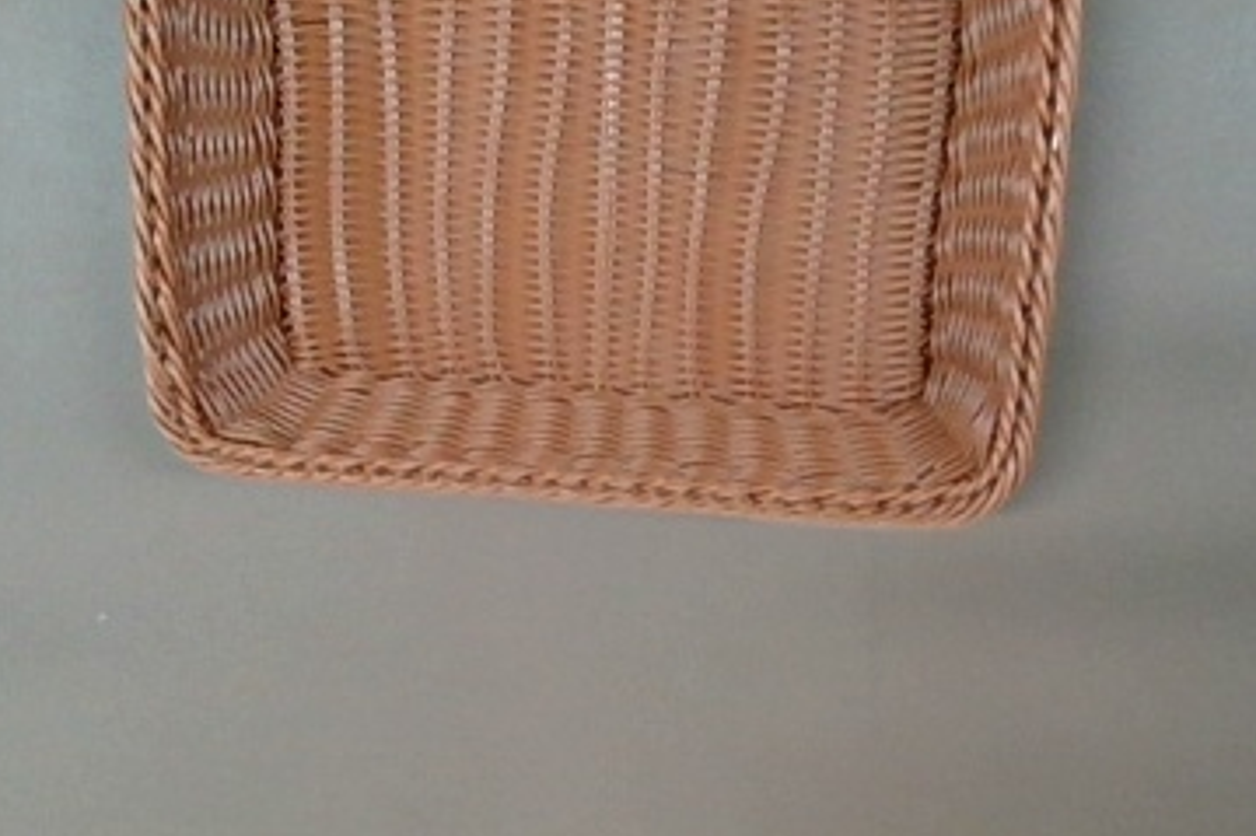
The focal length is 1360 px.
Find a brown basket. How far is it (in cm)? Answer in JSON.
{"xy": [593, 159], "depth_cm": 55.4}
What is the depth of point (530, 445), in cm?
54.5
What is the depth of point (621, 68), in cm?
54.5
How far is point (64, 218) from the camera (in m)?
0.570
